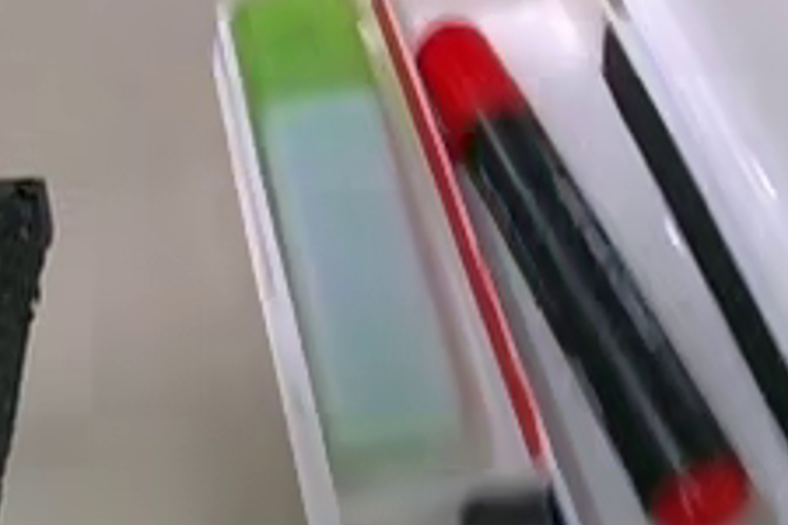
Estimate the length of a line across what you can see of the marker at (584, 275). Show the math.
Actual size ≈ 1.7 cm
Opposite edges: (538, 301), (617, 257)
Size in the image = √((617 − 538)² + (301 − 257)²) = 90 px
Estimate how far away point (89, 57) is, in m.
0.313
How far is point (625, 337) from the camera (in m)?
0.244
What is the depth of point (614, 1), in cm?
33.5
